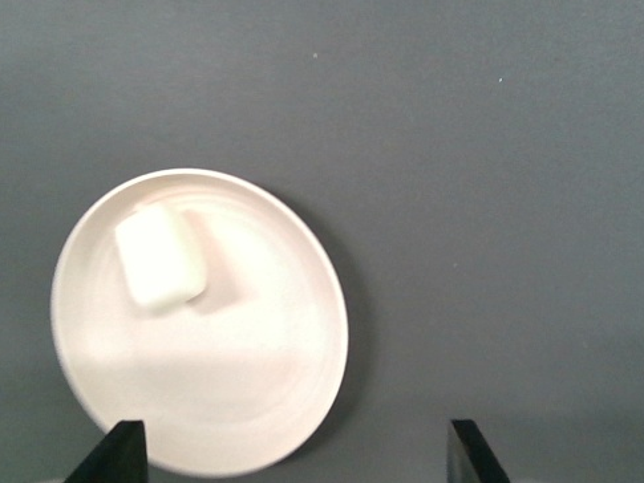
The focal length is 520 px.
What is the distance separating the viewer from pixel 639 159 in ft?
0.937

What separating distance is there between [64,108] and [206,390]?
210 millimetres

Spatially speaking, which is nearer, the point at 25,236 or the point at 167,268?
the point at 167,268

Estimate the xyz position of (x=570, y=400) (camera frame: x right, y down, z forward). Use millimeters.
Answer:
(150, 96, 306)

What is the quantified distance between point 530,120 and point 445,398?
175mm

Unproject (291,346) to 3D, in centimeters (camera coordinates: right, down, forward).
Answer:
(-1.9, 6.7, 32.4)

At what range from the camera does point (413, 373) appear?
1.052 ft

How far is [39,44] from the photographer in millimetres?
339

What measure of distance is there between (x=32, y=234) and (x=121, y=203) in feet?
0.284

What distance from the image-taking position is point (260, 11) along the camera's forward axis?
0.312m

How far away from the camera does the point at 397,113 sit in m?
0.305

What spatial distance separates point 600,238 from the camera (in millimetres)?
293

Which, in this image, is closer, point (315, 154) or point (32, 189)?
point (315, 154)

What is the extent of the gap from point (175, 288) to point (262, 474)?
0.486 feet

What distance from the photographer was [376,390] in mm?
326

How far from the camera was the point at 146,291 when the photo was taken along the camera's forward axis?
0.293 m

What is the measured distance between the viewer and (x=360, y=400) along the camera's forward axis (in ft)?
1.079

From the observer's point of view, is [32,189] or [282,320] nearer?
[282,320]

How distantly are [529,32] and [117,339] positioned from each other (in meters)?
0.316

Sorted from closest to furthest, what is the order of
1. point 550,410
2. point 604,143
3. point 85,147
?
point 604,143, point 550,410, point 85,147

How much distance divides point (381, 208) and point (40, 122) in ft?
0.772

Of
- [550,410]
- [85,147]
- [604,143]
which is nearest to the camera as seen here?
[604,143]

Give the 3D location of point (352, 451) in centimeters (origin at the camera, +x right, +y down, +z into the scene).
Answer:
(2.0, 13.9, 33.4)
